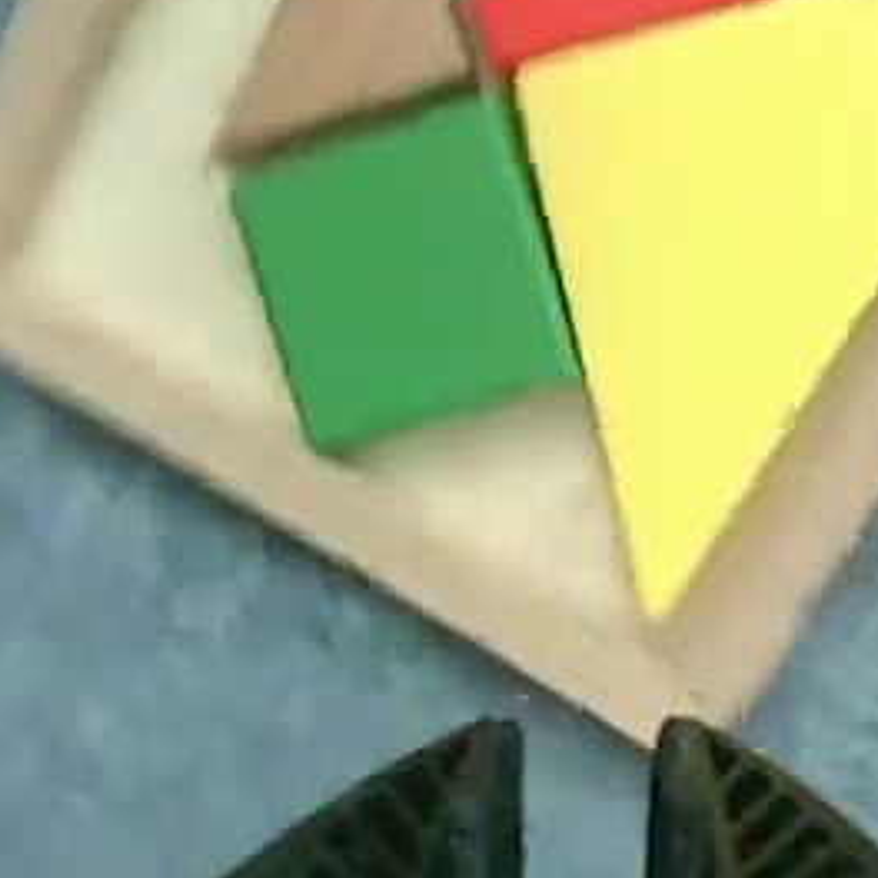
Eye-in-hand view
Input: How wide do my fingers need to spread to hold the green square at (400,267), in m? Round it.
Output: My estimate is 0.03 m.
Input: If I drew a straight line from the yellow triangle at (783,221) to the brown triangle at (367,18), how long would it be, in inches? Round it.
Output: Straight line: 2 in.
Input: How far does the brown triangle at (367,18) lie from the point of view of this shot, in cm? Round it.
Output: Approximately 17 cm.
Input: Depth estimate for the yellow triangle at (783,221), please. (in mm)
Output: It's 167 mm away.
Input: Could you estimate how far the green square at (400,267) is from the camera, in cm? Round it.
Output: Looks like 17 cm.
